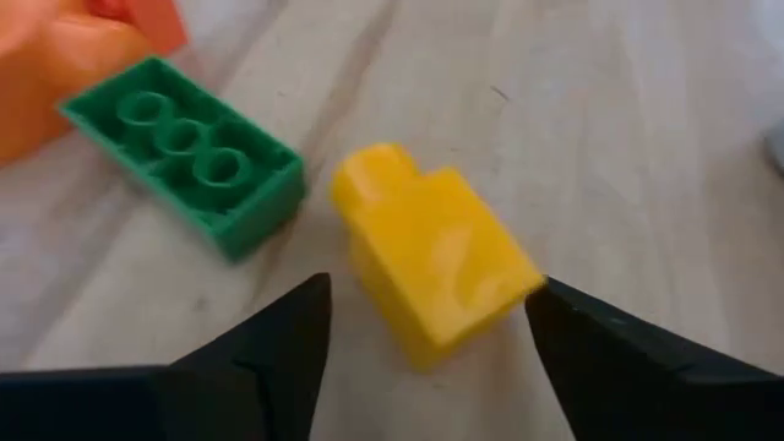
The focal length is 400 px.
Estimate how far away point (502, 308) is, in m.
0.09
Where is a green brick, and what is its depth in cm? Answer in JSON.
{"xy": [184, 146], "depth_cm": 11.3}
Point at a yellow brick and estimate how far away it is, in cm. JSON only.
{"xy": [436, 250], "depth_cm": 8.7}
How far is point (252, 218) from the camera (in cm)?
10.6
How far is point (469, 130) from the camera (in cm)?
15.1
